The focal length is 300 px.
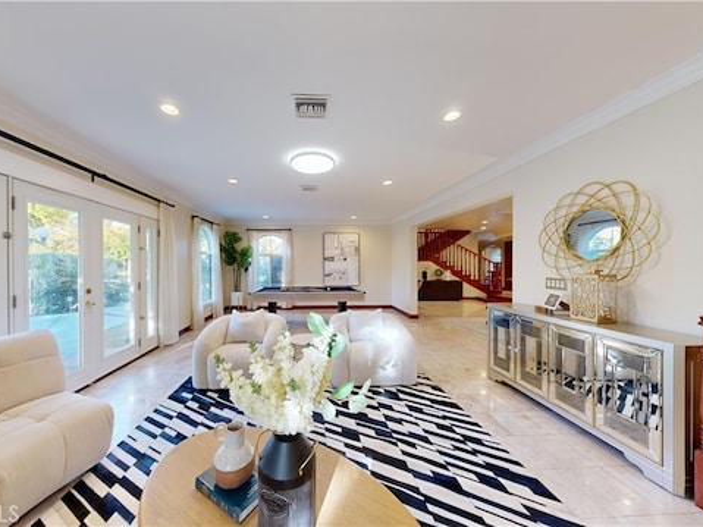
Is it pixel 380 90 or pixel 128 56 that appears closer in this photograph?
pixel 128 56

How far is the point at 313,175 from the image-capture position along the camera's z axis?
4.06m

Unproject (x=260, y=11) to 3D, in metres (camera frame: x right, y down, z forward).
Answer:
(-0.47, -1.25, 1.43)

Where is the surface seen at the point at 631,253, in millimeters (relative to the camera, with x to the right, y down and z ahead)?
(2182, -80, 2625)

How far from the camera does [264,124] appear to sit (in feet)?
8.37

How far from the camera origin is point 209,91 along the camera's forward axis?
2.04 m

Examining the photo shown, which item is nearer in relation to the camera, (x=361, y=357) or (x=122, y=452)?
(x=122, y=452)

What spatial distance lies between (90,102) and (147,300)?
3.00m

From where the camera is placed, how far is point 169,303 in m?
4.59

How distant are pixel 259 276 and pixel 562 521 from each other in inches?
296

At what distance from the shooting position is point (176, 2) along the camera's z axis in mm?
1340

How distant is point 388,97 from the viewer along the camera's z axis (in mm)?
2274

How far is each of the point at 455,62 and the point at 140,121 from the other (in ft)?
8.28

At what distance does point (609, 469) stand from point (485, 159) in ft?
9.99

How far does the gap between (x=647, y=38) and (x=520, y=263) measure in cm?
235

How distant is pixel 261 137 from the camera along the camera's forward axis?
2810mm

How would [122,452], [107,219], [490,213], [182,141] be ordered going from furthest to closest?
[490,213], [107,219], [182,141], [122,452]

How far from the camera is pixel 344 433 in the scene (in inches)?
95.5

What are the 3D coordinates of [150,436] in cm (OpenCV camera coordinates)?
(-164, 139, 221)

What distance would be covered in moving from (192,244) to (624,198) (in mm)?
6247

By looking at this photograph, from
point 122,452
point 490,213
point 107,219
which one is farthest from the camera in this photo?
point 490,213

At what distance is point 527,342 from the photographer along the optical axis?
314 centimetres

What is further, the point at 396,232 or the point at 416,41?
the point at 396,232
